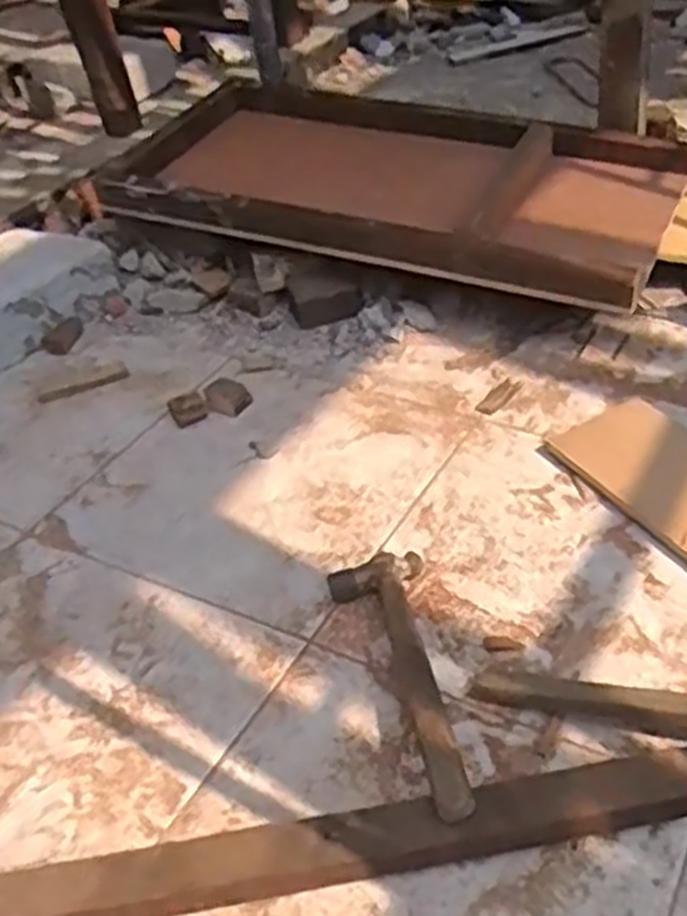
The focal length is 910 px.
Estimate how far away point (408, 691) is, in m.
0.80
